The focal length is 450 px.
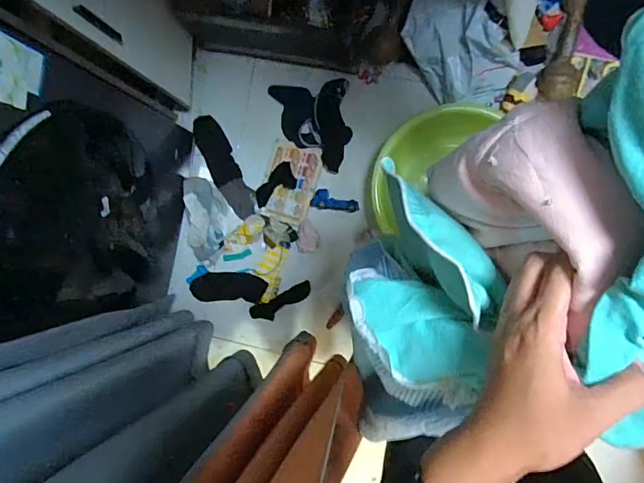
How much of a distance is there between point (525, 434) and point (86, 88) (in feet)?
3.567

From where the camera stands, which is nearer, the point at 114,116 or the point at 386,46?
the point at 114,116

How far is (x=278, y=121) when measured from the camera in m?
1.285

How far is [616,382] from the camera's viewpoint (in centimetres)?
26.6

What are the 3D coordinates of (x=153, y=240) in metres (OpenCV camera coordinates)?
(-0.458, -0.003, 1.231)

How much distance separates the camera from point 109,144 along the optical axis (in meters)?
1.092

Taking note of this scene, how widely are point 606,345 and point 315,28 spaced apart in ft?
3.770

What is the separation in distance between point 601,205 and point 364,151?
3.368 ft

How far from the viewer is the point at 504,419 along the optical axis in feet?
0.915

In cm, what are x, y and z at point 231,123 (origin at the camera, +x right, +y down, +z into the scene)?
(-26.0, -33.8, 130.4)

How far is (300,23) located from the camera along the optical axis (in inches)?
48.38

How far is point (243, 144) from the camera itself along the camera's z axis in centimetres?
128.9

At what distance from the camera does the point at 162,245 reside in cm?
125.1

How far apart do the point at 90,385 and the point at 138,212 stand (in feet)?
1.773

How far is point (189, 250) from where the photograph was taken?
128.3cm

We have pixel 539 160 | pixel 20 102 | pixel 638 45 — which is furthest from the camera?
pixel 20 102

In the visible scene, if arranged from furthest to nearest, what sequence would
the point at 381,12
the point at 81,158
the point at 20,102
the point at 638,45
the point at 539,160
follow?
the point at 381,12 > the point at 81,158 > the point at 20,102 > the point at 539,160 > the point at 638,45

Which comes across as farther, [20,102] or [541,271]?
[20,102]

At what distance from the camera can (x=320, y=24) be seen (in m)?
1.178

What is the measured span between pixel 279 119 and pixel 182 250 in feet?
1.521

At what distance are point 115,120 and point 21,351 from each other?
58.4 centimetres

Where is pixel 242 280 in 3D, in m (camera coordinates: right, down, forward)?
(-0.225, 0.110, 1.289)

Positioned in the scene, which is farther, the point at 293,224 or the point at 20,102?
the point at 293,224
